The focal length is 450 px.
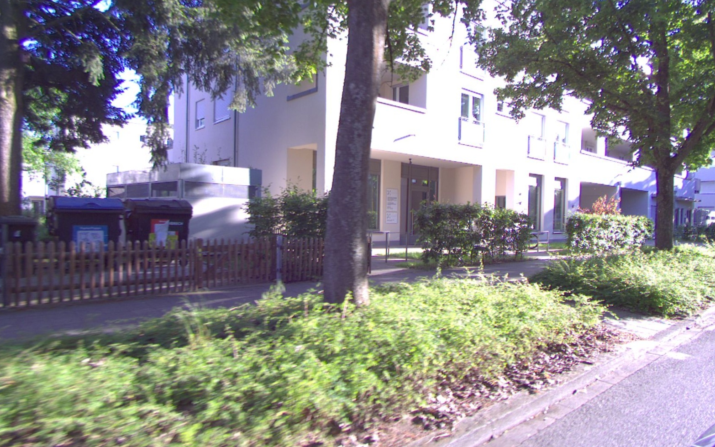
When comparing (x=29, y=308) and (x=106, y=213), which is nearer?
(x=29, y=308)

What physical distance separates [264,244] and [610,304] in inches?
239

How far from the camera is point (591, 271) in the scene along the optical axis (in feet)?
30.5

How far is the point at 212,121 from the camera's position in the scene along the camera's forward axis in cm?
2071

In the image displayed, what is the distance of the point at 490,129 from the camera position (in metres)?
20.6

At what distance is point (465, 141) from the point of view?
1933 centimetres

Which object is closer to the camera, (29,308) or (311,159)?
(29,308)

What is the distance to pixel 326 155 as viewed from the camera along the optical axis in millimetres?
14448

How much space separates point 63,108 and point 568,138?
24582 millimetres

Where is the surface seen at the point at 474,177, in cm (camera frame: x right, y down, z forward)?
(527, -200, 2065)

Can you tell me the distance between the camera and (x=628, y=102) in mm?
10417

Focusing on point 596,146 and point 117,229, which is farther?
point 596,146

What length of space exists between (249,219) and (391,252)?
16.2 feet

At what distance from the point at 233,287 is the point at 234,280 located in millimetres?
224

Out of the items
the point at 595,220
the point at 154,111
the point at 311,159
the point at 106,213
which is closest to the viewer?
the point at 106,213

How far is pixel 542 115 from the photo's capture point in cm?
2447

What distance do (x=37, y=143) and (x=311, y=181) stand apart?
10.4m

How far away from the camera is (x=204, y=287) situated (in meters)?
7.50

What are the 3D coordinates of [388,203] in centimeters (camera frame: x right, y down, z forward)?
(134, -82, 1963)

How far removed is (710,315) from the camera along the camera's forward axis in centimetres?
768

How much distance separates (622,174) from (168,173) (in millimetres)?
30094

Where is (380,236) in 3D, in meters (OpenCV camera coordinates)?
(0.97, 0.52, 19.36)

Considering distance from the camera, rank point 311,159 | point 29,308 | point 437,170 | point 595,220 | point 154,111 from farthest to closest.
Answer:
point 437,170 > point 595,220 > point 311,159 > point 154,111 > point 29,308
